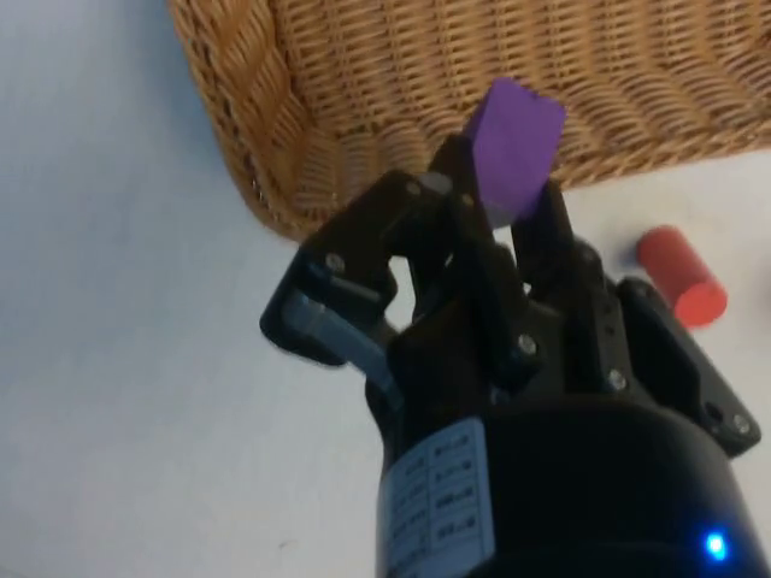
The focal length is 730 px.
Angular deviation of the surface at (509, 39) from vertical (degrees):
86 deg
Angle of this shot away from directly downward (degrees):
34 deg
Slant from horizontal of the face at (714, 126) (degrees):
77 deg
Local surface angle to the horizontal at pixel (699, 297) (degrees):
2 deg
